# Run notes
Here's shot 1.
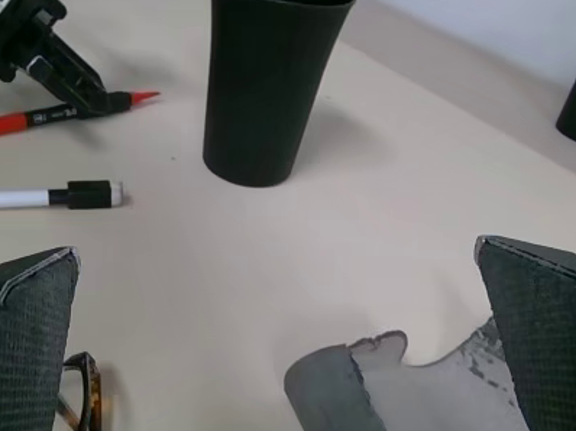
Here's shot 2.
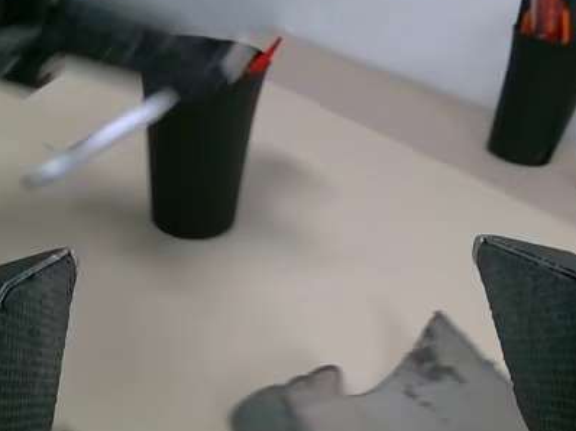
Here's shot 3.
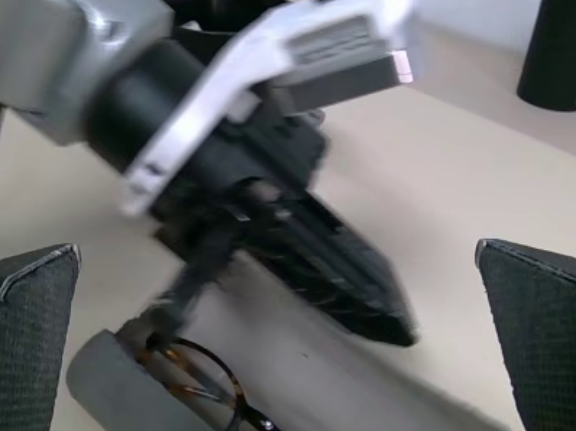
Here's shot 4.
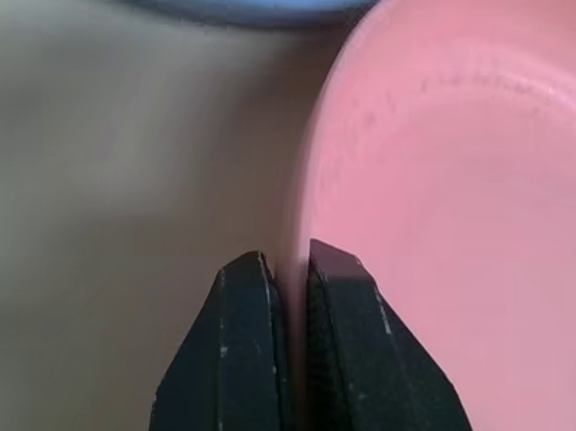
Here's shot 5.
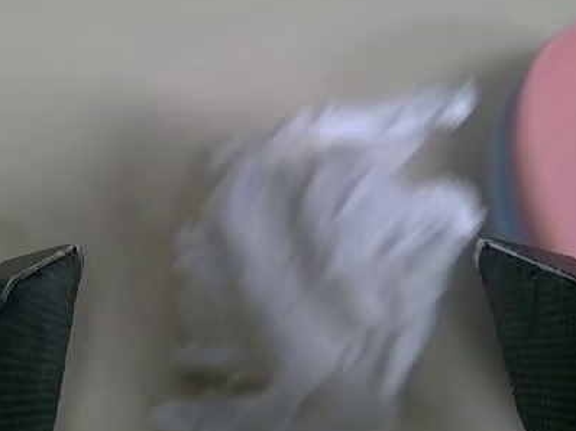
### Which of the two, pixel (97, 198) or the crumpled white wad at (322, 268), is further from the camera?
Pixel (97, 198).

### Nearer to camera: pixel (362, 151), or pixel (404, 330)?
Pixel (404, 330).

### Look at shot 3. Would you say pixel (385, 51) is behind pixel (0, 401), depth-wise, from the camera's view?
Yes.

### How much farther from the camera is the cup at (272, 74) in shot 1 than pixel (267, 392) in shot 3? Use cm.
7.2 cm.

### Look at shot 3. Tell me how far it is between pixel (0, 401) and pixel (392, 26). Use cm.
13.2 cm.

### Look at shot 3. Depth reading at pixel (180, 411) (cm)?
19.5 cm.

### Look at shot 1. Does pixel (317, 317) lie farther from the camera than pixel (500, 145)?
No.

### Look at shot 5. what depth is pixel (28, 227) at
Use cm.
11.6 cm.

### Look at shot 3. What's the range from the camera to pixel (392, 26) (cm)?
15.7 cm.

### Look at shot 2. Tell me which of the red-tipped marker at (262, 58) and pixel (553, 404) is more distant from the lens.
The red-tipped marker at (262, 58).

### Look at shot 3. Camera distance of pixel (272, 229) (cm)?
19.1 cm.

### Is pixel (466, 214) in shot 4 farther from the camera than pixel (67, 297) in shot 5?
Yes.

